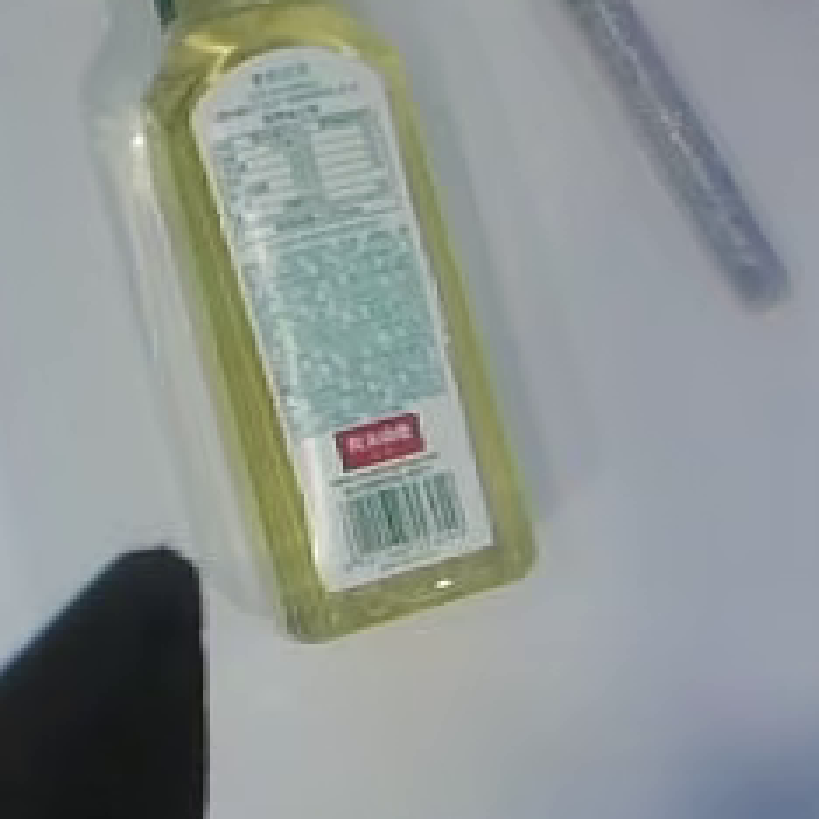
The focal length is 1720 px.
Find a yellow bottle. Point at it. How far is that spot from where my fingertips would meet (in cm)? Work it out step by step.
Where the fingertips would meet: at (561, 665), depth ≈ 12.0 cm
Yellow bottle: at (309, 292), depth ≈ 37.4 cm
Forward = object depth - fingertip depth = 37.4 - 12.0 = 25.4 cm
Right of the fingertips ≈ -5.0 cm
Down from the fingertips ≈ -1.4 cm
Total distance = √(forward² + right² + down²) = √(25.4² + (-5.0)² + (-1.4)²) = 25.9 cm
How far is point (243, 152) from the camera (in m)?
0.377
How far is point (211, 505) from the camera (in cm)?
42.1
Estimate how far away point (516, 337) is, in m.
0.445
